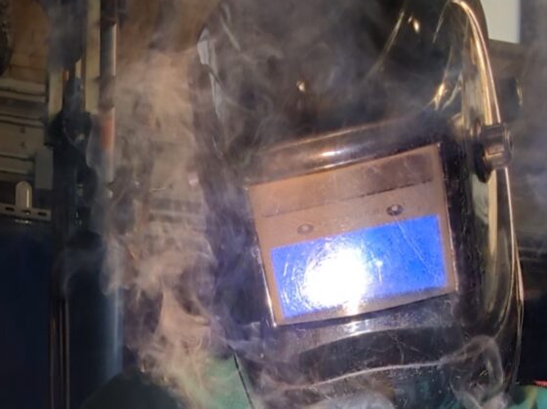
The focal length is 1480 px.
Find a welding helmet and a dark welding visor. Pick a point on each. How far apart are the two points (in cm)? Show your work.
Welding helmet: at (361, 212), depth ≈ 86.2 cm
Dark welding visor: at (354, 237), depth ≈ 86.7 cm
Difference across the image ≈ 1.4 cm
Depth difference = 86.7 − 86.2 = 0.5 cm
Distance = √(difference across the image² + depth difference²) = √(1.4² + 0.5²) = 1.5 cm
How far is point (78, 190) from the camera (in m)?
1.057
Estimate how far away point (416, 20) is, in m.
0.883
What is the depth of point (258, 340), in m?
0.911
